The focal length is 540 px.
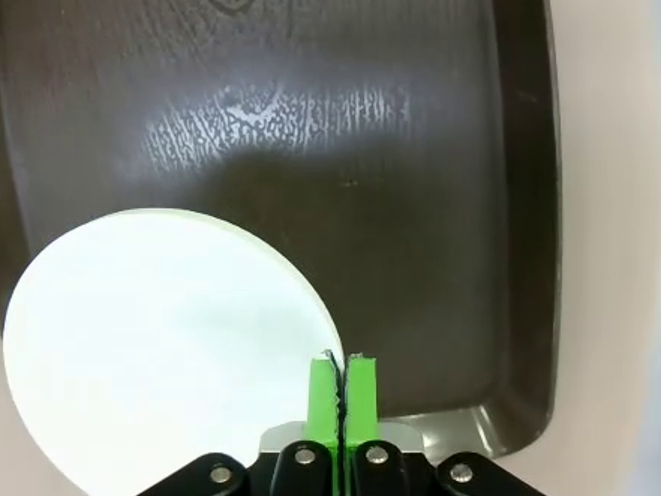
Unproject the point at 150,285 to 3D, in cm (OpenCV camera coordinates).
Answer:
(-5.4, 1.1, 15.8)

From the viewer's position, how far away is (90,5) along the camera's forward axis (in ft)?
0.75

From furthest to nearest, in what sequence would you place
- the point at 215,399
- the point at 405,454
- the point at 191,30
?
the point at 191,30 > the point at 215,399 > the point at 405,454

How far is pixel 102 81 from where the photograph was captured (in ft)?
0.79

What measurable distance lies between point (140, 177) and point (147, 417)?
0.409 ft

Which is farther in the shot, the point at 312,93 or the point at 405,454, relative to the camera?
the point at 312,93

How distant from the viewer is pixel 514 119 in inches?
9.26

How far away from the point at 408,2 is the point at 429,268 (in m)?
0.13

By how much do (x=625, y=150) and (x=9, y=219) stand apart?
321 millimetres

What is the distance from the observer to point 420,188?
251 millimetres

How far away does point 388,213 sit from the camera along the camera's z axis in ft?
0.84

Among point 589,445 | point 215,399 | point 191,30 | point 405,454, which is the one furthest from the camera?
point 589,445

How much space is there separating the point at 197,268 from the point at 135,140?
12.3cm

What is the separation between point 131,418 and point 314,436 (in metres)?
0.09

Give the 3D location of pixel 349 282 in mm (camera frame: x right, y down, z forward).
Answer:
(10, 17, 267)

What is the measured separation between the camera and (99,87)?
0.24 m

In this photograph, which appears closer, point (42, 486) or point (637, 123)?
point (637, 123)

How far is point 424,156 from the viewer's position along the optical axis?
247 mm

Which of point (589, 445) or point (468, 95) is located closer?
point (468, 95)

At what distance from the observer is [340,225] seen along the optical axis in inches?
10.15

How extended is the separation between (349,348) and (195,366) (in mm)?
122

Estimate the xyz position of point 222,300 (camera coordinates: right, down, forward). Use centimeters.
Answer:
(-3.2, 1.6, 15.9)

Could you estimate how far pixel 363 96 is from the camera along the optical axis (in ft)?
0.79
